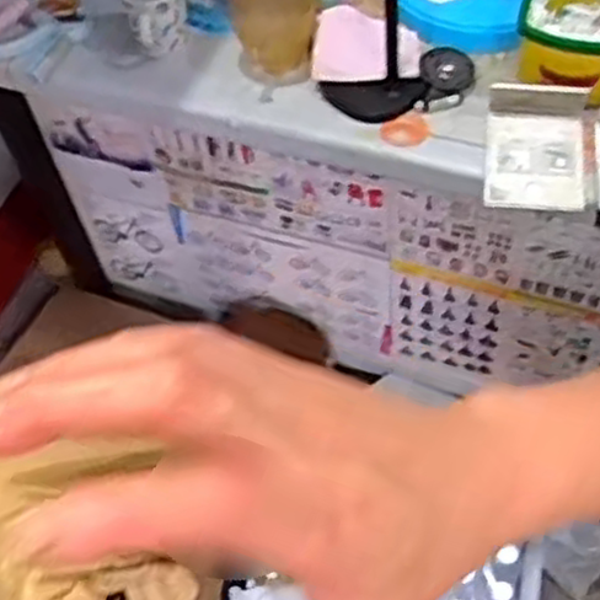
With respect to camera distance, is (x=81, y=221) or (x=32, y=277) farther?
(x=32, y=277)

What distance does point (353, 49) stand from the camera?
1.216 metres

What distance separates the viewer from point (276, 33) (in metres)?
1.175

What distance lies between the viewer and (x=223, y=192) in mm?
1530

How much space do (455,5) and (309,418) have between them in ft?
3.589

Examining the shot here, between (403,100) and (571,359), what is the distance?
62.4cm

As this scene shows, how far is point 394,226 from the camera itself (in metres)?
1.439

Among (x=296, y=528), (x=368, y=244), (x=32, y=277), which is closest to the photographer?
(x=296, y=528)

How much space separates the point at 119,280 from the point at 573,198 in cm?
108.3

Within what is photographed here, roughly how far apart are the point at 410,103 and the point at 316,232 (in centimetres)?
41.2

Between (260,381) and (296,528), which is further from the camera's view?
(260,381)

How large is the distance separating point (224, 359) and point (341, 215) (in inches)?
47.37

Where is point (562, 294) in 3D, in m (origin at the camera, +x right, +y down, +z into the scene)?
(0.430, -0.010, 1.399)

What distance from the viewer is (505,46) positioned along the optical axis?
1.231 meters

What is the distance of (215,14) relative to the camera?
1.306 metres

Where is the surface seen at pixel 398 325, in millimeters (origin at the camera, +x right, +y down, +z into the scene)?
(189, 48, 1651)

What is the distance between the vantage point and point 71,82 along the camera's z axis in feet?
4.163

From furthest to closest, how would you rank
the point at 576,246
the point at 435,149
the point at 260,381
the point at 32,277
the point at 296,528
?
the point at 32,277 > the point at 576,246 > the point at 435,149 > the point at 260,381 > the point at 296,528

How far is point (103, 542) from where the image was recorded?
0.210 metres

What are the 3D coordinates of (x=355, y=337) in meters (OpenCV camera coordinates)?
(0.113, 0.076, 1.736)

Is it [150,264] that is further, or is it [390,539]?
[150,264]

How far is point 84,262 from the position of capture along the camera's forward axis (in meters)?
1.843

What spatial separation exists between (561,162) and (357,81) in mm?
297
